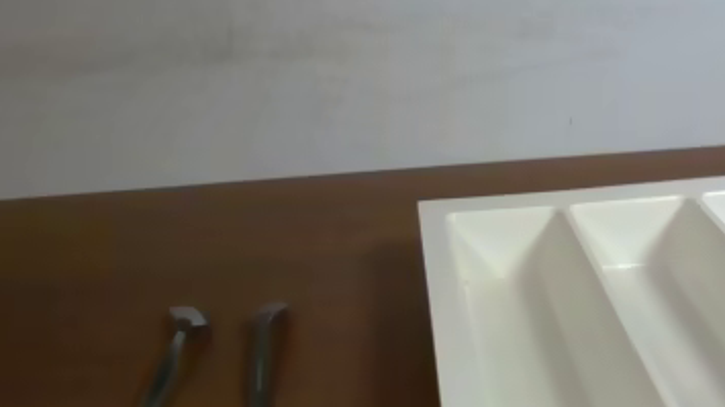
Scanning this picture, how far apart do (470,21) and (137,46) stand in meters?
0.289

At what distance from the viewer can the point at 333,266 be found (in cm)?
47.7

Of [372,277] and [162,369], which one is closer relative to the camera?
[162,369]

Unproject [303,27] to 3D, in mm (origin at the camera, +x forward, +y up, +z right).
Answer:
(583, 149, -50)

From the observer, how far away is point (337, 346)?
39.1 centimetres

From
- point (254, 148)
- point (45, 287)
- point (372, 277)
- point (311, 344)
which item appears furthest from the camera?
point (254, 148)

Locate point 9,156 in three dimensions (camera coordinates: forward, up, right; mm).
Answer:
(638, 44, -335)

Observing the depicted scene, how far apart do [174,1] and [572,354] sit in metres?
0.434

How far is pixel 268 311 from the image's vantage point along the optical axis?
0.428 metres

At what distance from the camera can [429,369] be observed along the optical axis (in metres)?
0.365

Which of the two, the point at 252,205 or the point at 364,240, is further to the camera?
the point at 252,205

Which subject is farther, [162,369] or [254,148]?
[254,148]

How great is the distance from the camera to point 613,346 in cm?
31.8

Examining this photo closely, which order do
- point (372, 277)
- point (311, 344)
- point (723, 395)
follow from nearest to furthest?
point (723, 395) → point (311, 344) → point (372, 277)

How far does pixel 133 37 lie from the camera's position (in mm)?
591

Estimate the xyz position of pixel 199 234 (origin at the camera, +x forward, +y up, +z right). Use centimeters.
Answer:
(54.3, -2.6, -13.3)

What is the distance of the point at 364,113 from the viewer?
2.006 ft

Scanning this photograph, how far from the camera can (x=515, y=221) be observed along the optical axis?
425 millimetres

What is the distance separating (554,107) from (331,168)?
0.211 m

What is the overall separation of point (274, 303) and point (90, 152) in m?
0.300

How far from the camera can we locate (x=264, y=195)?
0.604m

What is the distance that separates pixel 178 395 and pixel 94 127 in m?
0.345

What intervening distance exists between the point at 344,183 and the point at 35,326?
0.282 meters
